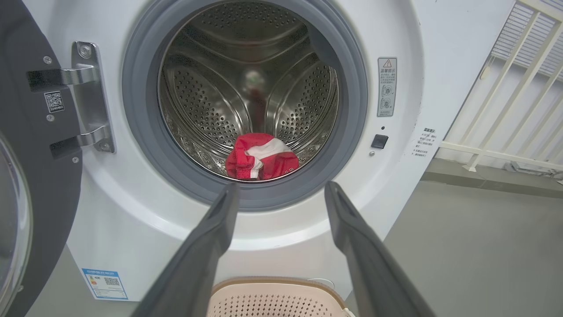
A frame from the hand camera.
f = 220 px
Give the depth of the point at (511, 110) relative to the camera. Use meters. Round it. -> 1.15 meters
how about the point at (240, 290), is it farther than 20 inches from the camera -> No
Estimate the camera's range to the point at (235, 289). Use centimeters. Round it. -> 41 centimeters
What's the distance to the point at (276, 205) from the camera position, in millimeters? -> 365 millimeters
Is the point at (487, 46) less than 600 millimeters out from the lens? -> Yes
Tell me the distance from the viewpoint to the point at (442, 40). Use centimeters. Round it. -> 25 centimeters
